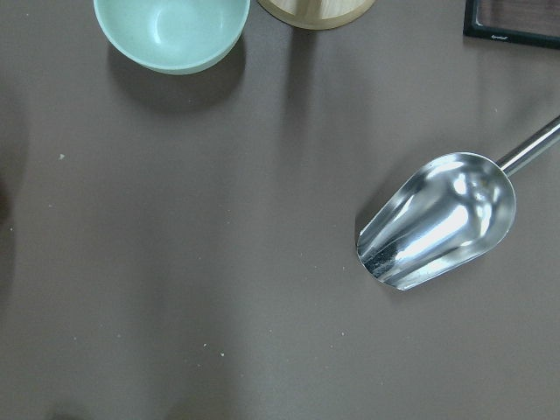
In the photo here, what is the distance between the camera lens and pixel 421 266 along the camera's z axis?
378 mm

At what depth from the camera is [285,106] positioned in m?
0.402

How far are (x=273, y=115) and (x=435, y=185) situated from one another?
0.552 feet

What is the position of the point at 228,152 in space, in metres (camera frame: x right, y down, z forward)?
(-0.051, -0.055, 0.397)

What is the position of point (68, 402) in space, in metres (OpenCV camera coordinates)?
(-0.199, 0.182, 0.378)

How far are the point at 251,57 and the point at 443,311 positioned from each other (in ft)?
1.035

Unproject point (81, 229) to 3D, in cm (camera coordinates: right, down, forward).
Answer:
(-19.1, 2.0, 38.8)

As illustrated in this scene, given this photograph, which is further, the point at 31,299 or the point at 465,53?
the point at 465,53

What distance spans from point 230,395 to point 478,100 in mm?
382

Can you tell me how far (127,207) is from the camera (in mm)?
391

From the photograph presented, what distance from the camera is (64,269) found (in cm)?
38.5

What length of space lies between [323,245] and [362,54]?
196mm

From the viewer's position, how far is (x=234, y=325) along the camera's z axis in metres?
0.389

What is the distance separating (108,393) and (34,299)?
113 mm

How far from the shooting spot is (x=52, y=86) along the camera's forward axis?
394 millimetres

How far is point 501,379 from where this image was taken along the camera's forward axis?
397 mm

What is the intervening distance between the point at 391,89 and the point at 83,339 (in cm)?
38.6

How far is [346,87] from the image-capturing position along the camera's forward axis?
40.6cm

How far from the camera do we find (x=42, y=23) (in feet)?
1.302
